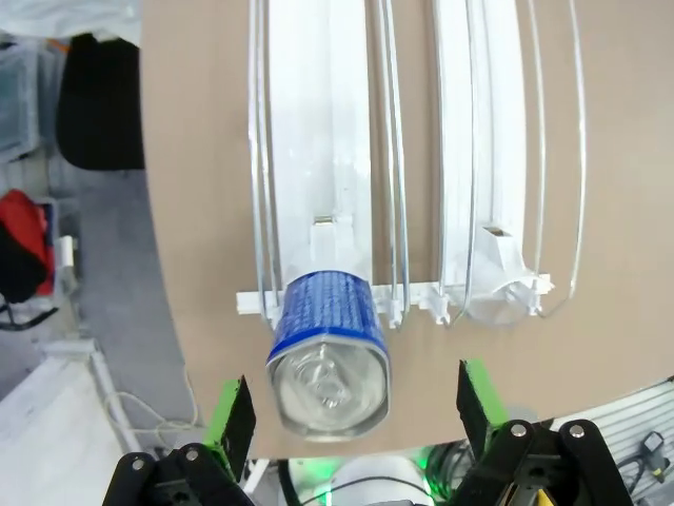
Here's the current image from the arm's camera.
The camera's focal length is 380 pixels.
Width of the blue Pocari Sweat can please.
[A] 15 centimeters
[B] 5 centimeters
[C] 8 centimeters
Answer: B
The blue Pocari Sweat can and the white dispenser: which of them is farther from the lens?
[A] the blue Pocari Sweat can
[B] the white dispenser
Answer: B
